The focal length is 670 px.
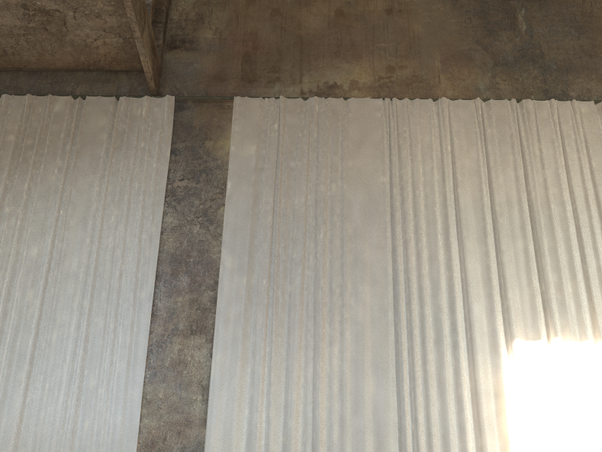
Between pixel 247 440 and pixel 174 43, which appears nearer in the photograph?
pixel 247 440

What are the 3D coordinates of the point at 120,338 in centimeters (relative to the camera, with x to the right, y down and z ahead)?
(-254, 158, 927)

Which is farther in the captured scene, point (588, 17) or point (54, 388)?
point (588, 17)

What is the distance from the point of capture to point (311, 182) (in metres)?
10.6

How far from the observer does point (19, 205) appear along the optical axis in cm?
1035

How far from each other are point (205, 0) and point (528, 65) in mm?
5879

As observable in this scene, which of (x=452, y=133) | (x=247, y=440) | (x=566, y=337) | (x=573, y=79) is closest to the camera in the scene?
(x=247, y=440)

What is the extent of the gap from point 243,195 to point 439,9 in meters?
5.28

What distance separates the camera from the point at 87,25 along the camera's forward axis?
36.2 ft

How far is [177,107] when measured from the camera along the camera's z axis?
37.8 feet

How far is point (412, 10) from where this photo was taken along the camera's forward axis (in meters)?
12.6

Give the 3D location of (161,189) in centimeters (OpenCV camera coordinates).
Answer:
(-217, -55, 1052)

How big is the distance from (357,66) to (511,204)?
3652 millimetres

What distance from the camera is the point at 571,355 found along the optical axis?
916 centimetres

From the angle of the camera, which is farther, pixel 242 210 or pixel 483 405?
pixel 242 210

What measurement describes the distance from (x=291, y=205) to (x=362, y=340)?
8.01 feet

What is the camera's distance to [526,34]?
12.3 meters

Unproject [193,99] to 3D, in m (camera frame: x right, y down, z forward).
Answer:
(-1.82, -2.11, 11.60)

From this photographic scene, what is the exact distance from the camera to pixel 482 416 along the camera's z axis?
8.68 m

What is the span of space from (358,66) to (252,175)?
2.96 metres

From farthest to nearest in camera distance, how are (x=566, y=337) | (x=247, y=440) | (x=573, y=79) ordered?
(x=573, y=79)
(x=566, y=337)
(x=247, y=440)

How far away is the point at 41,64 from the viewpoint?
1179 cm

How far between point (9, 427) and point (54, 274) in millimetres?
2261
